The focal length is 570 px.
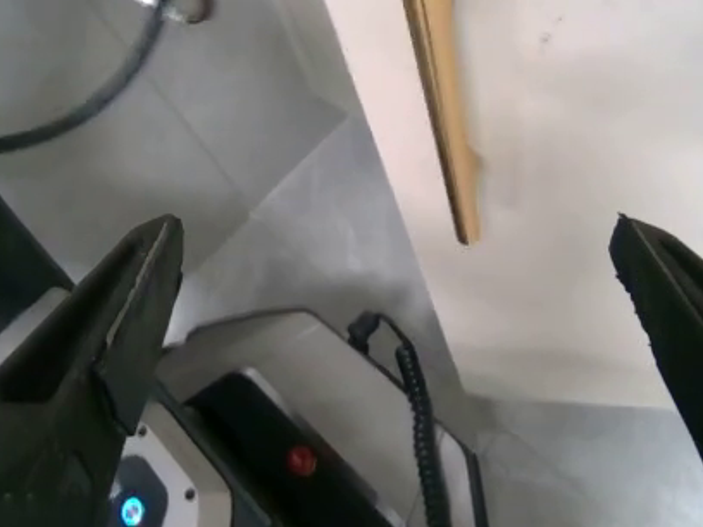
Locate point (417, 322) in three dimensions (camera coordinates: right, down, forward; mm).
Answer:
(104, 91, 872)

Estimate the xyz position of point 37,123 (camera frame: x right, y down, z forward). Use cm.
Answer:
(-36.6, -16.4, 65.4)

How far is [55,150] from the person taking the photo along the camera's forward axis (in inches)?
27.70

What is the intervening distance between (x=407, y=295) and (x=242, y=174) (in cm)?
35.6

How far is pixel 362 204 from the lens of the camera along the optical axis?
0.988 metres

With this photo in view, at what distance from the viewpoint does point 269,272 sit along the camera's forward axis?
987 mm

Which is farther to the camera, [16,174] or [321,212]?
[321,212]

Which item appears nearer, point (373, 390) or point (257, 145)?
point (373, 390)

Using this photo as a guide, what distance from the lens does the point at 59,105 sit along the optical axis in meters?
0.652

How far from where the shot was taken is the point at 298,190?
1037mm

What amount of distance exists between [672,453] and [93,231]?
848 millimetres

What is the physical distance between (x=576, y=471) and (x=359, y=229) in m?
0.491

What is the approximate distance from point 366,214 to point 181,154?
319mm

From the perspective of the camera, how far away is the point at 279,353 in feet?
2.084

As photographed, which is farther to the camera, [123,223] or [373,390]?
[123,223]

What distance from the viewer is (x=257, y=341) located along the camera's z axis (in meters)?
0.648

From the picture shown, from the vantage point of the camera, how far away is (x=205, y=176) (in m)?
0.929

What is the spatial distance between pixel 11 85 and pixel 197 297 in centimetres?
48.9

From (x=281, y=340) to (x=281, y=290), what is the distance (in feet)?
1.065

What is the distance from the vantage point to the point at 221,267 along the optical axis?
1.021 m

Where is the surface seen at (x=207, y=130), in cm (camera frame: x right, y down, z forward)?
(-22.4, -21.0, 88.1)
